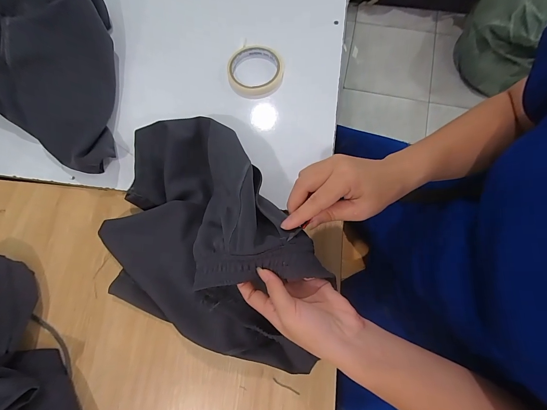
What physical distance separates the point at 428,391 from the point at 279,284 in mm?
170

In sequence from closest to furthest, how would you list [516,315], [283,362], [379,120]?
[516,315] < [283,362] < [379,120]

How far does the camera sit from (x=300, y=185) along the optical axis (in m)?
0.293

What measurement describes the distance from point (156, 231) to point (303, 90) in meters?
0.329

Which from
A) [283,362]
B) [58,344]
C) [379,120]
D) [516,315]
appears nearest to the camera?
[516,315]

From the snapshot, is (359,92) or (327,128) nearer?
(327,128)

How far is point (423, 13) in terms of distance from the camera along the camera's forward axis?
1393 mm

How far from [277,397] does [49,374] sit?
11.86 inches

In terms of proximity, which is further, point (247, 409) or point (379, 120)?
point (379, 120)

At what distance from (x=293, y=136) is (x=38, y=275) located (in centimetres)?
44.2

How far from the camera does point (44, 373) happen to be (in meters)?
0.364

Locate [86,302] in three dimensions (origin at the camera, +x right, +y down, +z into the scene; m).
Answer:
(-0.273, 0.143, 0.405)

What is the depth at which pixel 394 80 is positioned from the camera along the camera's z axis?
1.333 meters

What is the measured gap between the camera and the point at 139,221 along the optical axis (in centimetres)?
38.9

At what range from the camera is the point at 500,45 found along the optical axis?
110.3 centimetres

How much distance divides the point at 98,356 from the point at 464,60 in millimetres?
1598

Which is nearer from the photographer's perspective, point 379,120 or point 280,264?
point 280,264

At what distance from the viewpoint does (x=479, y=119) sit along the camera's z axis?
32.4 centimetres

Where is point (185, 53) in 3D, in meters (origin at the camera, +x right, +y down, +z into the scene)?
(-0.451, -0.778, 1.421)

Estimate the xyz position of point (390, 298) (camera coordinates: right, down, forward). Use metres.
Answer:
(0.173, 0.138, 0.408)

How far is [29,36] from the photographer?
424 millimetres

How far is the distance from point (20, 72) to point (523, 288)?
2.237ft

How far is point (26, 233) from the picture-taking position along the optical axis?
432mm
